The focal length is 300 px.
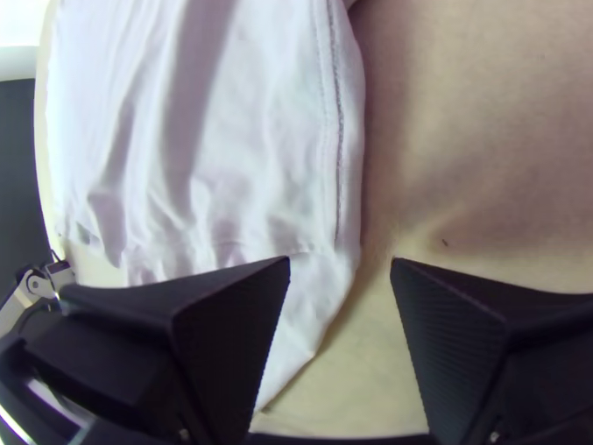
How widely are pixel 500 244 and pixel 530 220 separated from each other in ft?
0.051

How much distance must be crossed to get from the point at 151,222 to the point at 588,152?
227 millimetres

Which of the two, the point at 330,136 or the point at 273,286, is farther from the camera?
the point at 330,136

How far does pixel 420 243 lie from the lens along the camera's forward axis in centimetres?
11.5

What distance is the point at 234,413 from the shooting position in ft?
0.236

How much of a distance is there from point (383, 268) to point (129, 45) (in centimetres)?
25.0

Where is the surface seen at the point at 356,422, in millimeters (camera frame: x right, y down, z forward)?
(34, 138, 169)

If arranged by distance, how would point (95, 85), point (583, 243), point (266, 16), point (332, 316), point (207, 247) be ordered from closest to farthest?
point (583, 243) → point (266, 16) → point (332, 316) → point (207, 247) → point (95, 85)

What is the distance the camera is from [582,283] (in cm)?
7.9

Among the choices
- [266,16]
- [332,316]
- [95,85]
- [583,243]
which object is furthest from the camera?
[95,85]

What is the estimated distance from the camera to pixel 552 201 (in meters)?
0.081

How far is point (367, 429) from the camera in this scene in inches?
6.57

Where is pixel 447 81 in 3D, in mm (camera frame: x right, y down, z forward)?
(54, -51, 91)

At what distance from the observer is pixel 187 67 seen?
149 mm

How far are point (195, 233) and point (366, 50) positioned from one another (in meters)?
0.132

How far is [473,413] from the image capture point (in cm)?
4.8

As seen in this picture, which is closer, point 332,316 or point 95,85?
point 332,316

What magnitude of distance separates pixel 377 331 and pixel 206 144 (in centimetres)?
13.4

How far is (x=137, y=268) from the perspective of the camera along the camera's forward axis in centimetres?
20.4

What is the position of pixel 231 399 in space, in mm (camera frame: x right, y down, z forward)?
(-19, 48, 70)

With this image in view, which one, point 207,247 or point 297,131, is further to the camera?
point 207,247

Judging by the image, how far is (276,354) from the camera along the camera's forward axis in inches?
7.02

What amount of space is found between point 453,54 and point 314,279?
0.378 feet
